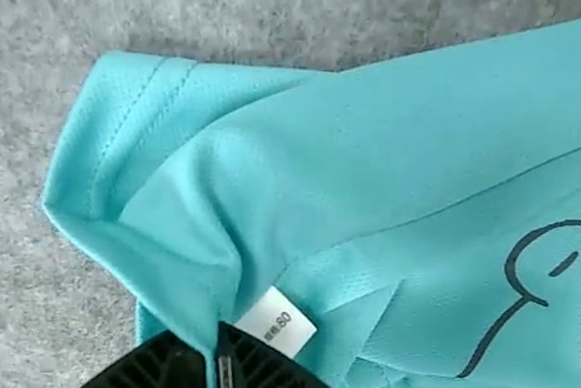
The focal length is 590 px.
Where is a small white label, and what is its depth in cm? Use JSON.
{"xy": [278, 328], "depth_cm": 15.9}
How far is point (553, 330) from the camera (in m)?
0.166
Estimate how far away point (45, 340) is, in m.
0.186
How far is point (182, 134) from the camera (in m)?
0.145
